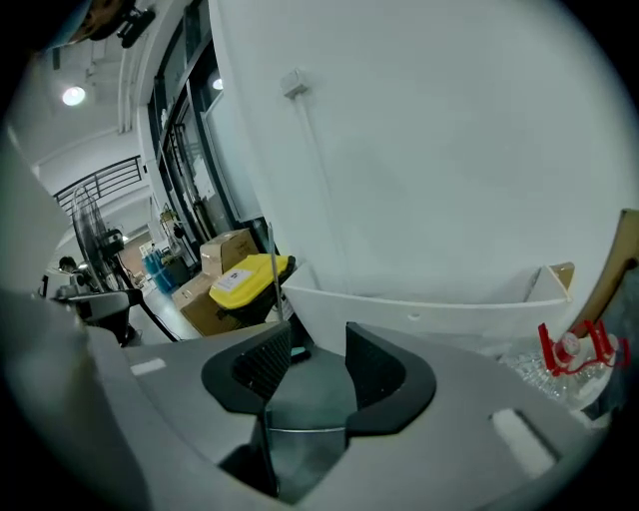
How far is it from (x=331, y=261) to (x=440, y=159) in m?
0.557

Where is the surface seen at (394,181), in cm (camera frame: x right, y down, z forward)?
(22.0, -21.1, 40.1)

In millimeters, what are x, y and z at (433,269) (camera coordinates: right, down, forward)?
(403, 66, 465)

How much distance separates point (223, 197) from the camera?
50.57 inches

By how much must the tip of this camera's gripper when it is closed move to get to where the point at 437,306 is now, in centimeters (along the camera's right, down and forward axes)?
(29.8, 8.5, 20.2)

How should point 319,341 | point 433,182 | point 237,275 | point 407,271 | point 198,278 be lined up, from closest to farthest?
point 433,182, point 407,271, point 237,275, point 319,341, point 198,278

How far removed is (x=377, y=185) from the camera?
16.99 inches

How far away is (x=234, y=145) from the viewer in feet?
3.275

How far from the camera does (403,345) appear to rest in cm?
6.0

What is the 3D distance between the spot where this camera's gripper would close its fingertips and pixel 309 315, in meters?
0.578

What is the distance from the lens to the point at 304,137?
17.91 inches

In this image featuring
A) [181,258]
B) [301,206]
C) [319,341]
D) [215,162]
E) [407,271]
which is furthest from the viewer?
[181,258]

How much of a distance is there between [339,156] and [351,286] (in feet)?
1.819

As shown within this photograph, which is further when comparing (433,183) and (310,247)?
(310,247)

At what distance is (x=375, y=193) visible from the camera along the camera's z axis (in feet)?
1.468

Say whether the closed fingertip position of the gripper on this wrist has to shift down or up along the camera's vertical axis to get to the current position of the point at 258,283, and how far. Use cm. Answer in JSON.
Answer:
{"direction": "down", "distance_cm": 8.4}

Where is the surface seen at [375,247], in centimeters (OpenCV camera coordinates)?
(20.3, -1.7, 54.1)

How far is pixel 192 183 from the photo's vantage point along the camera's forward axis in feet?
4.948

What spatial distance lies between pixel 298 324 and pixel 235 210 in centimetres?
125.4

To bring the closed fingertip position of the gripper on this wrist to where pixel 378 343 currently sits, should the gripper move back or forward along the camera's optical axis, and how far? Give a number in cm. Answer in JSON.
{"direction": "back", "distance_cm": 4.1}

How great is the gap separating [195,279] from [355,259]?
1259 mm

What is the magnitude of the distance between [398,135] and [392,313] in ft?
1.661

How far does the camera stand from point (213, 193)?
1.385 metres

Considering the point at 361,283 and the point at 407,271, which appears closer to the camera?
the point at 407,271

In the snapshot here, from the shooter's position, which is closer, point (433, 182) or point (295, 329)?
point (433, 182)

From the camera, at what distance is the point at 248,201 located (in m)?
1.254

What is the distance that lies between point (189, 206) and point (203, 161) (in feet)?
3.529
